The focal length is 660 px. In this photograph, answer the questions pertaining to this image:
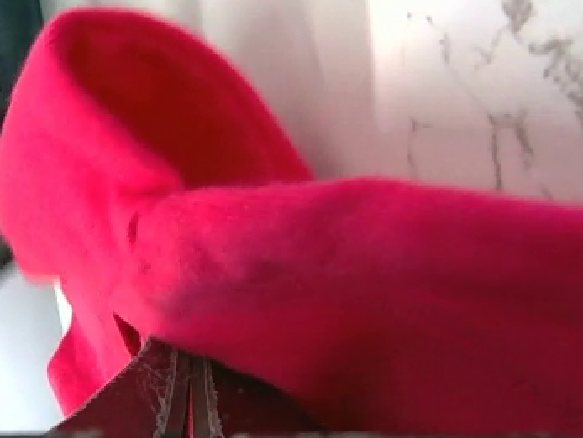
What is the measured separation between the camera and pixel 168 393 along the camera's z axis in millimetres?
89

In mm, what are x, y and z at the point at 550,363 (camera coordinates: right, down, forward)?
(24, 14, 66)

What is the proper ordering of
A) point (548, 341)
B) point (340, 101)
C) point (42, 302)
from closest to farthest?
point (548, 341) → point (340, 101) → point (42, 302)

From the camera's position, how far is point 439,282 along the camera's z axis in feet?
0.232

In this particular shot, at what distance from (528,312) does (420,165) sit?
0.84 inches

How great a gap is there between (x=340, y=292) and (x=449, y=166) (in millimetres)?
19

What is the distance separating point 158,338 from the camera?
10.7 centimetres

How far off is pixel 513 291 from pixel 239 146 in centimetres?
5.0

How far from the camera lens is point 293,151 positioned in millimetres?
101

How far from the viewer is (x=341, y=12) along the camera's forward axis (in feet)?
0.281

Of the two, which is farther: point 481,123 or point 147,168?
point 147,168

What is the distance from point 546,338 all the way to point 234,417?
0.123 feet

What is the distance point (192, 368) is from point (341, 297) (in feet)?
0.107

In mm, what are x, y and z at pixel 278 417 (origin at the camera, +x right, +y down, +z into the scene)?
(-2, 25, 83)

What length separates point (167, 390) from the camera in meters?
0.090

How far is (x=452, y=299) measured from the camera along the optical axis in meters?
0.071

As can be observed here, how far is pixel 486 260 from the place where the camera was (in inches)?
2.62

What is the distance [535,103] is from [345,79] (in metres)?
0.031

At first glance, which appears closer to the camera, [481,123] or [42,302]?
[481,123]

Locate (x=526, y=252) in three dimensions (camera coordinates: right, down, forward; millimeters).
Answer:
(21, 3, 64)

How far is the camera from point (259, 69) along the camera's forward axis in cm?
10.9

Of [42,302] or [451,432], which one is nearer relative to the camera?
[451,432]

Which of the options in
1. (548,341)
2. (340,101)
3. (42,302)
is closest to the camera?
(548,341)
